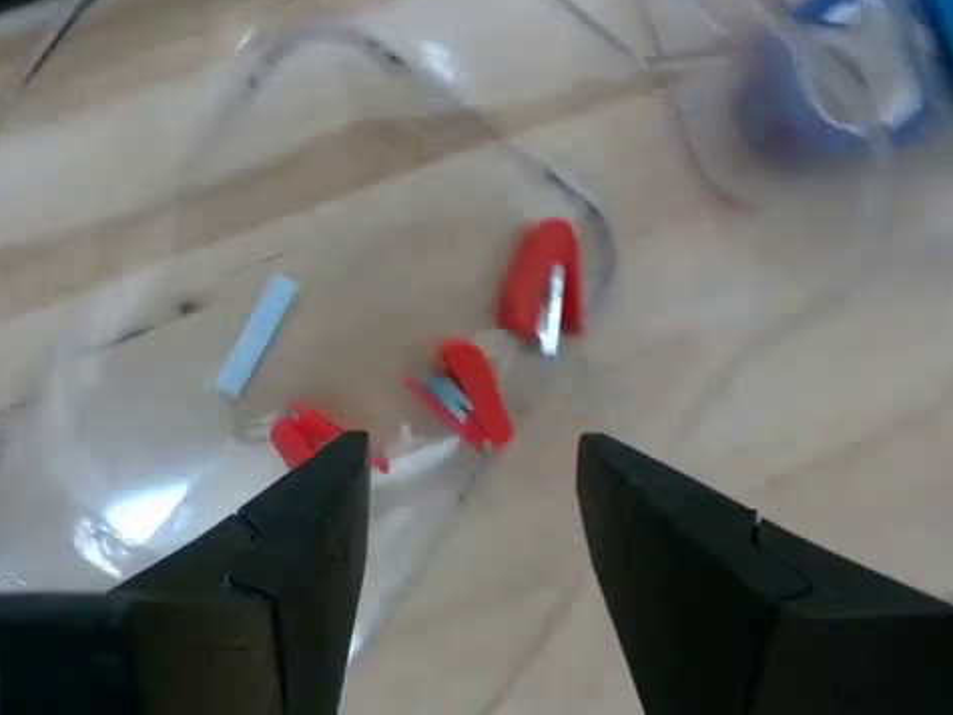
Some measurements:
Query: Side offset from my fingertips to the red stapler remover @ (538, 314)?
A. 3.3 cm to the left
B. 3.3 cm to the right
Result: B.
Query: Quick one: depth of the small red staple remover @ (458, 390)?
A. 12.3 cm
B. 23.3 cm
C. 6.5 cm
Result: B.
Query: Along the approach direction, how far is the red stapler remover @ (538, 314) past the fingertips?
A. 12.8 cm
B. 7.2 cm
Result: A.
